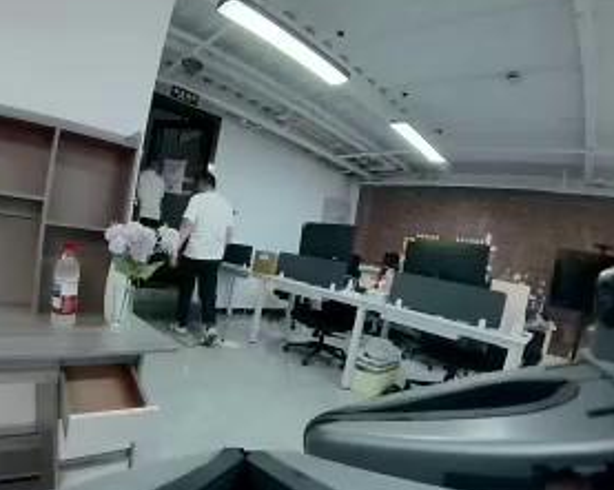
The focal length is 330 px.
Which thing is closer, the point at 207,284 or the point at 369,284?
the point at 369,284

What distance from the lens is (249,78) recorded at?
3598mm

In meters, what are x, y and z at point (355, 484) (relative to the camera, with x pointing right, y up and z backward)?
(0.015, -0.062, -0.076)

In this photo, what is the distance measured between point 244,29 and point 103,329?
2993 millimetres

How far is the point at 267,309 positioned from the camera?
5183 millimetres

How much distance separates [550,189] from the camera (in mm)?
4976

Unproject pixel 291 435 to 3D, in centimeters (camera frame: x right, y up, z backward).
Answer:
(-6.4, -114.3, -181.9)

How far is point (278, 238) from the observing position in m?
5.584

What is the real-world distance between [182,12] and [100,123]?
2183 millimetres

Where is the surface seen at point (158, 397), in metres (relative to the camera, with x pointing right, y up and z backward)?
(-0.950, -0.994, -1.885)

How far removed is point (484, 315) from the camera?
2.215 meters

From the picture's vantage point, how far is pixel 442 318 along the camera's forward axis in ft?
7.836

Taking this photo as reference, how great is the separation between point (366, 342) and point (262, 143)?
3562 millimetres

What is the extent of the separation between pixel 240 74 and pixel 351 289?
2572mm

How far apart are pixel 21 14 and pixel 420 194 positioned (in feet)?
21.191

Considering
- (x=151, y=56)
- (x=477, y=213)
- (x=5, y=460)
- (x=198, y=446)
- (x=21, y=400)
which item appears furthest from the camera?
(x=477, y=213)

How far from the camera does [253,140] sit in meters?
5.087

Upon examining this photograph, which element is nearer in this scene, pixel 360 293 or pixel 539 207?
pixel 360 293

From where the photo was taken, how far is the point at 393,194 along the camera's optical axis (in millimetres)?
6757

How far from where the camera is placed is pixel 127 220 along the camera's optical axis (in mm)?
989

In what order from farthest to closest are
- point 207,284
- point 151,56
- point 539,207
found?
1. point 539,207
2. point 207,284
3. point 151,56

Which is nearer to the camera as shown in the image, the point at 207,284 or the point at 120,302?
the point at 120,302

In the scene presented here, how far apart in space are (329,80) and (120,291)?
260.3 centimetres
